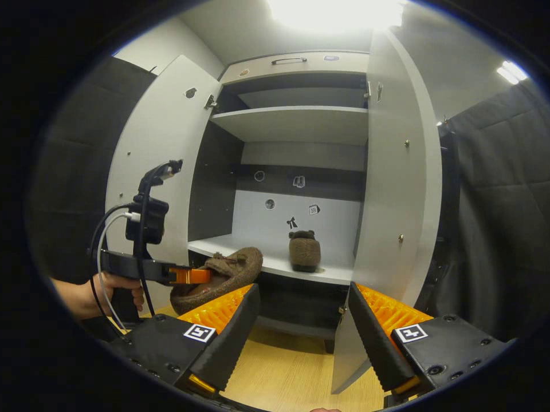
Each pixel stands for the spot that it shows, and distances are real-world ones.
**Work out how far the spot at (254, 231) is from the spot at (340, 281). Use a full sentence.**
The direct distance between the spot at (254, 231) and the spot at (340, 281) works out to 45.6 centimetres.

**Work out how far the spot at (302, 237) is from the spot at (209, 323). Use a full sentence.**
The direct distance between the spot at (302, 237) and the spot at (209, 323) works out to 40.5 centimetres.

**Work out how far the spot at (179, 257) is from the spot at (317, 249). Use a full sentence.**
The direct distance between the spot at (179, 257) and the spot at (317, 249) works out to 38.8 centimetres.

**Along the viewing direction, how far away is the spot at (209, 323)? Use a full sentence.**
The camera is separated from the spot at (209, 323) by 8.2 centimetres.

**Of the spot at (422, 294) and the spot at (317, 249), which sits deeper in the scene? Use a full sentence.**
For the spot at (422, 294) versus the spot at (317, 249), the deeper object is the spot at (422, 294).

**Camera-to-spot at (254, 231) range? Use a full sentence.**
Relative to the camera, the spot at (254, 231) sits at a depth of 73.1 centimetres.

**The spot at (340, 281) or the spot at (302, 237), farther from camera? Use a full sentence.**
Comparing how far the spot at (340, 281) and the spot at (302, 237) are from the camera, the farther is the spot at (302, 237).

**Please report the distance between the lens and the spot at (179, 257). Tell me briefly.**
The depth of the spot at (179, 257) is 46.1 centimetres.

